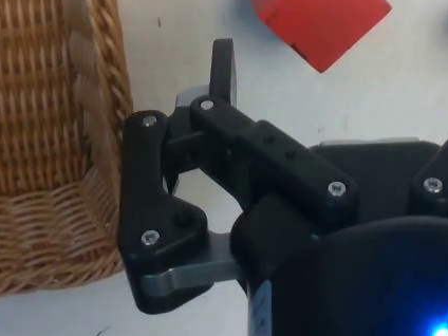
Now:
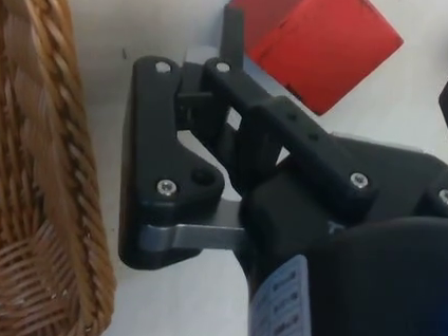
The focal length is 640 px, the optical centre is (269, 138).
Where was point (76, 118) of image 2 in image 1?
[117, 63]
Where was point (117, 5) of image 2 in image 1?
out of view
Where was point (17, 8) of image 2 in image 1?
out of view
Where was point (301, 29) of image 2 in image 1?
out of view
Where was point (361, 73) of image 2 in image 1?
[356, 35]
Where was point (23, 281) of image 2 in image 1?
[72, 215]
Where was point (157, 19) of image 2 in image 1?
out of view
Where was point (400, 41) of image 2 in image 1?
[389, 7]
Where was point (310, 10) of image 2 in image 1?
out of view
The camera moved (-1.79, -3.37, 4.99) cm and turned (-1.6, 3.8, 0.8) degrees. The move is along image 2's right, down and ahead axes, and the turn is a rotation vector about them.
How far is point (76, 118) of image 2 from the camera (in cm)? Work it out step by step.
In image 1: (117, 63)
Lens distortion: small
With the camera's turn undone = (117, 63) rotated by (1.6, -3.8, -0.8) degrees = (70, 46)
Shift in y = 46 - 118 = -72 px
Pixels from centre = 46 - 138 = -92 px
Depth = (focal length * move down - pixels from centre * move ahead) / shift = (640 * (-3.37) - (-92) * 4.99) / (-72) = (-2156.8 - (-459.08)) / (-72) = -1697.72 / (-72) = 23.6 cm
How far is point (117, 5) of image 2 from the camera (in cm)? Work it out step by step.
In image 1: out of view, so can't triangulate
Depth by eye ≈ 28.3 cm
